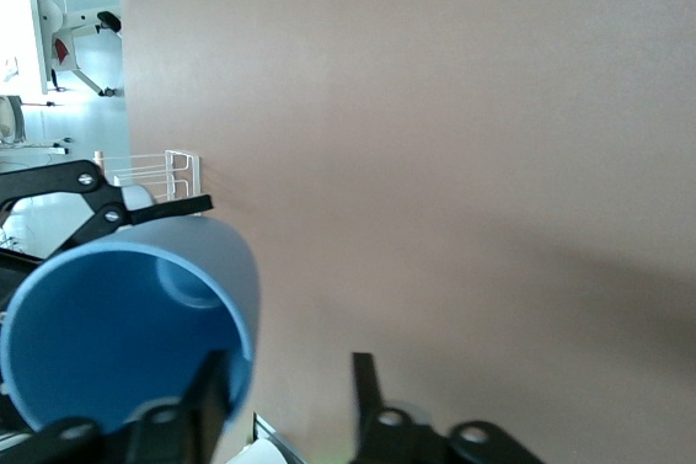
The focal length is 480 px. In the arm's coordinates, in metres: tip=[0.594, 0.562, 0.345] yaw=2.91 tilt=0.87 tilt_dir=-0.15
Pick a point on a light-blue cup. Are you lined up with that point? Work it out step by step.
Light-blue cup: pixel (112, 328)
Where the gripper would land if lowered vertically: (630, 227)
Error right in the picture ≈ -0.080 m
Error up in the picture ≈ 0.002 m
Picture right, in the arm's axes = (cos(yaw), sin(yaw)) = (cos(2.91), sin(2.91)) = (-0.973, 0.230)
Picture up, in the arm's axes = (-sin(yaw), cos(yaw)) = (-0.230, -0.973)
Move = error right · picture right + error up · picture up = -0.080 · (-0.973, 0.230) + 0.002 · (-0.230, -0.973) = (0.077, -0.020) m
Goal = tip + move = (0.594, 0.562) + (0.077, -0.020) = (0.671, 0.542) m
Length of the move = √(0.077² + (-0.020)²) = 0.080 m
Lined up (within 0.02 m)? 0.080 ≥ 0.02, so no
